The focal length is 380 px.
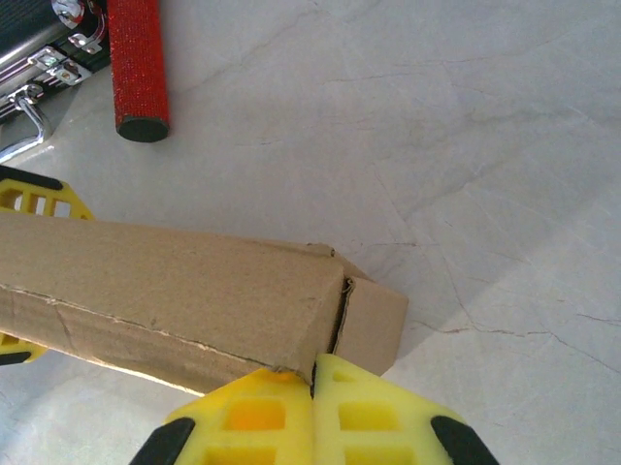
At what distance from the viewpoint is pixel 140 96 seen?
0.921 feet

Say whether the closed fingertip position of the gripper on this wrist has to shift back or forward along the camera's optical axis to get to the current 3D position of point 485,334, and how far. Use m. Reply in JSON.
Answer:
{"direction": "forward", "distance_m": 0.114}

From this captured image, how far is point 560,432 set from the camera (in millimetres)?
189

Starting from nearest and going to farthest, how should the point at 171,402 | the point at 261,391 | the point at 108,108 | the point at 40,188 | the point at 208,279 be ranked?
the point at 261,391 → the point at 208,279 → the point at 40,188 → the point at 171,402 → the point at 108,108

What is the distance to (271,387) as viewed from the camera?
74 mm

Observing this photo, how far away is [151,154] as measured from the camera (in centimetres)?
31.1

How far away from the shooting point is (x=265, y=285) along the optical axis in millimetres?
101

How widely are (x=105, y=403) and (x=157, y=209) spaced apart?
0.15 m

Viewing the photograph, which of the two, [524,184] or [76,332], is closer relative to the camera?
[76,332]

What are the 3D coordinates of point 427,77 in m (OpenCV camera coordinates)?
(0.077, -0.099, 0.240)

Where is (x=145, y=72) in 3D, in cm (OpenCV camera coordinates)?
(-12.3, -12.3, 28.8)

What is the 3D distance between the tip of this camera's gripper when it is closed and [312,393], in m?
0.02

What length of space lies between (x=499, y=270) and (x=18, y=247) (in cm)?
22.3

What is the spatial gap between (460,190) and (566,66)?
9.0cm

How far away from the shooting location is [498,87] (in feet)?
0.73

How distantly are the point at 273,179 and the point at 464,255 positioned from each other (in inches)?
5.28

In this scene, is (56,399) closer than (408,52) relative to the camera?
No

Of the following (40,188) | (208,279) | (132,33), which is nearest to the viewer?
(208,279)

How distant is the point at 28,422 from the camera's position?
1.031 ft

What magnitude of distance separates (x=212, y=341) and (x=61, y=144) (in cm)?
35.4

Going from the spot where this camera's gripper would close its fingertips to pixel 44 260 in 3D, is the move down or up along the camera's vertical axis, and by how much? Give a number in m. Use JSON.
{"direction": "up", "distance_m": 0.026}

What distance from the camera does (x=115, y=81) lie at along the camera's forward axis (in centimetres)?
28.6

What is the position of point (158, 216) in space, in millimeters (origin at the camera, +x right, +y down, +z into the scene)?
(-116, -14, 299)

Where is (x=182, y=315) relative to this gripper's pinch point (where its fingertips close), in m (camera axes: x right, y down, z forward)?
(-0.032, -0.015, 0.002)

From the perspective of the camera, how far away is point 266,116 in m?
0.28

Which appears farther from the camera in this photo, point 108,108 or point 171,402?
point 108,108
